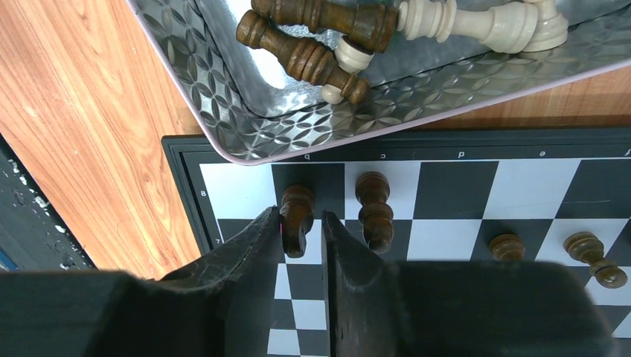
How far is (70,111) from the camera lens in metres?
0.17

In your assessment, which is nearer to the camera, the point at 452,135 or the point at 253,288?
the point at 253,288

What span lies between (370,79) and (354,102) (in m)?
0.02

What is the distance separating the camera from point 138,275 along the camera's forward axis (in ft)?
0.80

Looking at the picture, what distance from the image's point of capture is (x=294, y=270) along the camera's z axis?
197 mm

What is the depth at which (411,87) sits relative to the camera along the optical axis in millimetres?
133

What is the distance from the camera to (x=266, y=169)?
0.16m

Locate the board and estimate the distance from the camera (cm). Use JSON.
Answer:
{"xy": [521, 187], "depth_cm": 15.3}

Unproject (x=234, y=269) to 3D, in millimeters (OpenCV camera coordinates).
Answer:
(-19, 23, 78)

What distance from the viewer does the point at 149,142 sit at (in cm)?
17.7

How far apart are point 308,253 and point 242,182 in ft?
0.19

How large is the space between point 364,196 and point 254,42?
0.268ft

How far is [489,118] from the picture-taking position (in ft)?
0.51

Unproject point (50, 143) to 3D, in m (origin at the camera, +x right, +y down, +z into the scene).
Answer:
(-0.150, -0.019, 0.182)

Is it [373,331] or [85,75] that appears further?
[85,75]

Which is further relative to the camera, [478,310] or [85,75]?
[85,75]

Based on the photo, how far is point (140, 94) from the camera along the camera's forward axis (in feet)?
0.53

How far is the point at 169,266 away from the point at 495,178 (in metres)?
0.22
